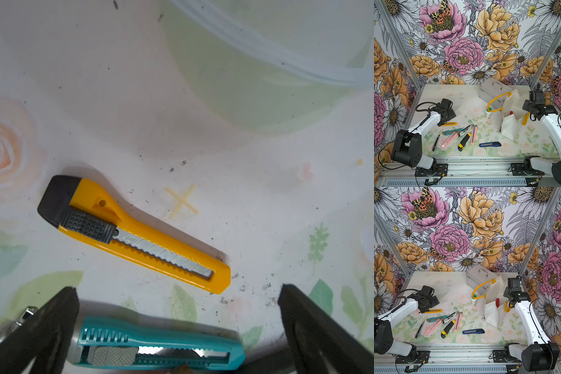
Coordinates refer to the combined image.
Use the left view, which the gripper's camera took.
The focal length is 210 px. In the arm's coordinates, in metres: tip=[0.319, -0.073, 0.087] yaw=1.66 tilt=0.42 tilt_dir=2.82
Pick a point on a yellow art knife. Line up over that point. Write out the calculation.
Yellow art knife: at (143, 240)
Where the gripper would land: (166, 243)
Gap right in the picture ≈ -0.017 m
Gap up in the picture ≈ 0.004 m
Picture right, in the arm's axes = (cos(yaw), sin(yaw)) = (cos(1.66), sin(1.66)) = (-0.089, 0.996)
Picture up, in the arm's axes = (-sin(yaw), cos(yaw)) = (-0.996, -0.089)
Move = gap right * picture right + gap up * picture up = -0.017 * (-0.089, 0.996) + 0.004 * (-0.996, -0.089) = (-0.002, -0.017) m
Goal = tip + move = (0.319, -0.073) + (-0.002, -0.017) = (0.317, -0.090) m
Distance to move = sqrt((-0.002)^2 + (-0.017)^2) = 0.017 m
Lined up before the move (within 0.02 m)? 0.017 < 0.02, so yes
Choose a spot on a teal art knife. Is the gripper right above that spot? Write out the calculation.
Teal art knife: at (157, 343)
Where the gripper would land: (166, 243)
Gap right in the picture ≈ -0.008 m
Gap up in the picture ≈ -0.074 m
Picture right, in the arm's axes = (cos(yaw), sin(yaw)) = (cos(1.66), sin(1.66)) = (-0.089, 0.996)
Picture up, in the arm's axes = (-sin(yaw), cos(yaw)) = (-0.996, -0.089)
Move = gap right * picture right + gap up * picture up = -0.008 * (-0.089, 0.996) + (-0.074) * (-0.996, -0.089) = (0.074, -0.001) m
Goal = tip + move = (0.319, -0.073) + (0.074, -0.001) = (0.393, -0.074) m
Distance to move = sqrt(0.074^2 + (-0.001)^2) = 0.074 m
Lined up (within 0.02 m)? 0.074 >= 0.02, so no
